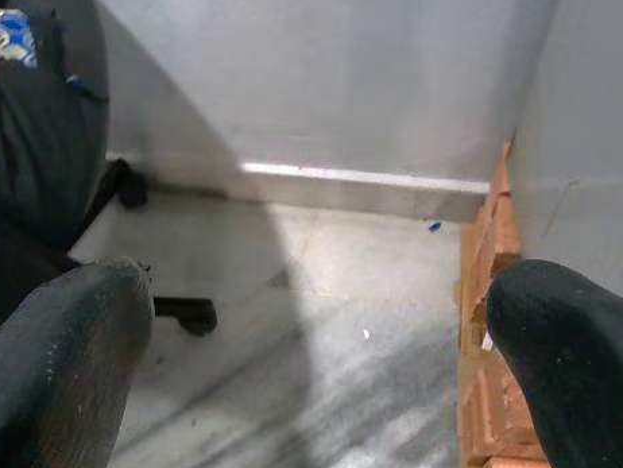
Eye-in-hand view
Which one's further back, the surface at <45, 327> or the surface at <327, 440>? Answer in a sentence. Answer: Given the surface at <45, 327> and the surface at <327, 440>, the farther one from the lens is the surface at <327, 440>.
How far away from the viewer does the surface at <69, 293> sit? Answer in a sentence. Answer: From the look of it, the surface at <69, 293> is 7.5 cm from the camera.
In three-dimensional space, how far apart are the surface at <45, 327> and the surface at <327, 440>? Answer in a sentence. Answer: The distance of the surface at <45, 327> from the surface at <327, 440> is about 75.2 cm.
